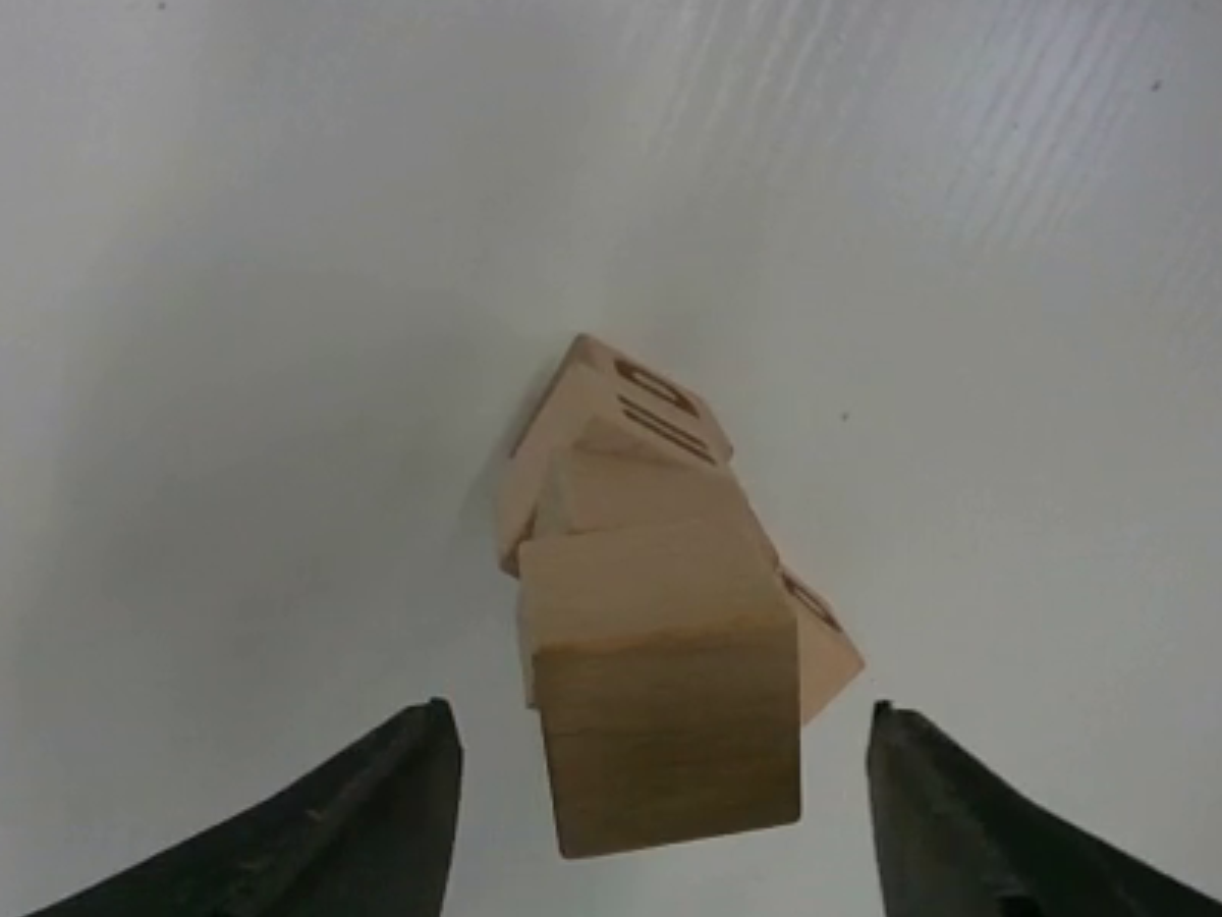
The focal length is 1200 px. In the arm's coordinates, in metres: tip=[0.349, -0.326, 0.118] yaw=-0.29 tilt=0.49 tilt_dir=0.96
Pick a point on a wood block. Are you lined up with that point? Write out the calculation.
Wood block: at (588, 414)
Where the gripper would land: (657, 731)
Gap right in the image ≈ -0.004 m
Gap up in the image ≈ 0.026 m
Image right, in the arm's axes = (cos(yaw), sin(yaw)) = (cos(-0.29), sin(-0.29)) = (0.958, -0.286)
Image up, in the arm's axes = (-sin(yaw), cos(yaw)) = (0.286, 0.958)
Move = gap right × image right + gap up × image up = -0.004 × (0.958, -0.286) + 0.026 × (0.286, 0.958) = (0.004, 0.026) m
Goal = tip + move = (0.349, -0.326) + (0.004, 0.026) = (0.353, -0.300) m
Length of the move = √(0.004² + 0.026²) = 0.026 m
Lined up (within 0.02 m)? 0.026 ≥ 0.02, so no
